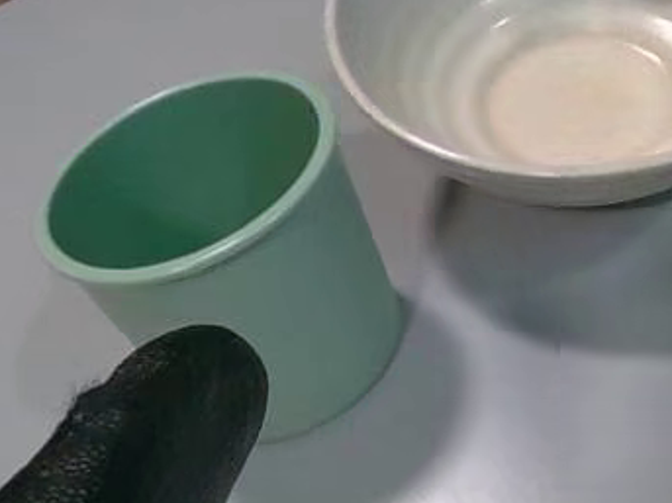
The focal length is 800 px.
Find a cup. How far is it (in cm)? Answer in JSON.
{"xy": [218, 245], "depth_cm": 17.4}
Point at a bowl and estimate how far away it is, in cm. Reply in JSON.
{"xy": [590, 30], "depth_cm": 30.0}
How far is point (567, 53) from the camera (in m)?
0.30
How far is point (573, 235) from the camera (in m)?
0.25
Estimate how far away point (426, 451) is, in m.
0.22
